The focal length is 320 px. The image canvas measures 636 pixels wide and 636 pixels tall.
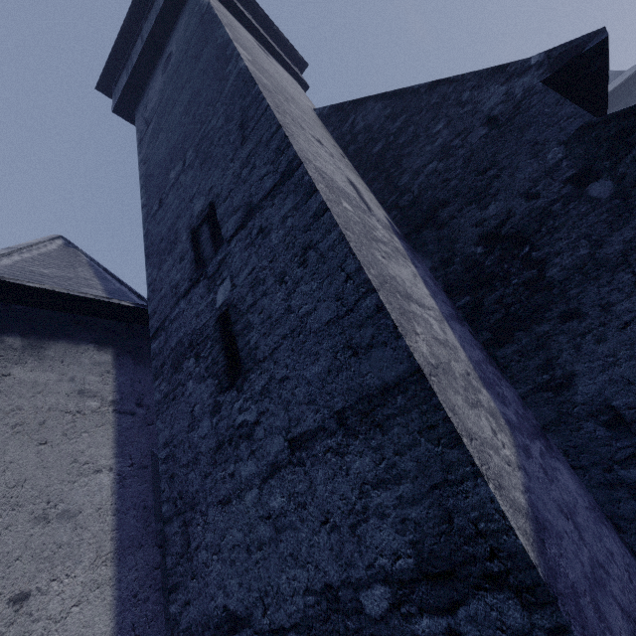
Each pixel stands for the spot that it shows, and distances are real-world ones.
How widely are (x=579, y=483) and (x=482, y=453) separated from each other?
2.19 meters

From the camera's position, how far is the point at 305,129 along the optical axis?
14.8 feet

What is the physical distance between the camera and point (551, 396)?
340 cm

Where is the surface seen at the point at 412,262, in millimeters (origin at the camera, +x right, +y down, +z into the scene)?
(1198, -696, 4016)

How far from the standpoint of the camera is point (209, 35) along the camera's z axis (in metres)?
5.57

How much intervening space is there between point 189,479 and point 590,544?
3.37 metres

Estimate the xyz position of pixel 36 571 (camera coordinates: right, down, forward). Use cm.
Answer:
(-282, 254, 318)

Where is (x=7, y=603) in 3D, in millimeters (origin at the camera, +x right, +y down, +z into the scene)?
(-2886, 2655, 2955)

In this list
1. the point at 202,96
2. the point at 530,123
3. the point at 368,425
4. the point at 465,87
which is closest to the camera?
the point at 368,425

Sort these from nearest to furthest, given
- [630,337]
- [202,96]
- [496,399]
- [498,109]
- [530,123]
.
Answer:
1. [496,399]
2. [630,337]
3. [530,123]
4. [498,109]
5. [202,96]

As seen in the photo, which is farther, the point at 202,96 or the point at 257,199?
the point at 202,96

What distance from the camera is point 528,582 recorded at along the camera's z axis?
1.39 meters

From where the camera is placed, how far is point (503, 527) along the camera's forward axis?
1.48 m

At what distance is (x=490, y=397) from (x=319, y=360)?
4.81 ft

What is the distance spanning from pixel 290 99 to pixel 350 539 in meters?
6.19

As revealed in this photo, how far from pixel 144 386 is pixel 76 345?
1.12m

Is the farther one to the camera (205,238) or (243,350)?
(205,238)

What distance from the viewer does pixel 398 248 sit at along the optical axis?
12.9 ft

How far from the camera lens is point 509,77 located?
4340 mm

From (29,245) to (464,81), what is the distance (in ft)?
27.8

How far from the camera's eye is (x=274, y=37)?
9.31 meters

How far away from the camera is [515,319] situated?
3756 millimetres

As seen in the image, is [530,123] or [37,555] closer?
[37,555]
